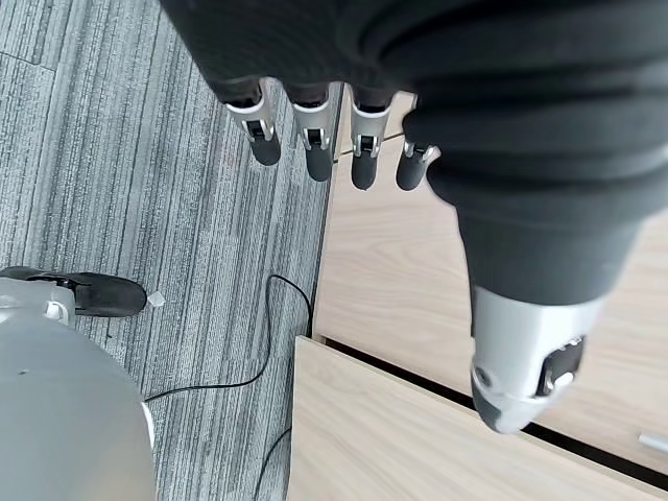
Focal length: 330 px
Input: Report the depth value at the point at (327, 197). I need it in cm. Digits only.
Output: 81.6
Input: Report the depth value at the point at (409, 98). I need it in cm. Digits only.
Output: 52.7
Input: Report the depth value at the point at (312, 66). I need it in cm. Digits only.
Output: 7.2
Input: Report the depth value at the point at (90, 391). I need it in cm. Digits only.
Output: 17.5
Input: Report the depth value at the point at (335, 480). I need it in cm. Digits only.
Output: 67.1
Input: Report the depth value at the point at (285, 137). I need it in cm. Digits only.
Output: 73.7
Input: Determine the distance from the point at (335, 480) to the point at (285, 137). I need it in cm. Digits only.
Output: 74.7
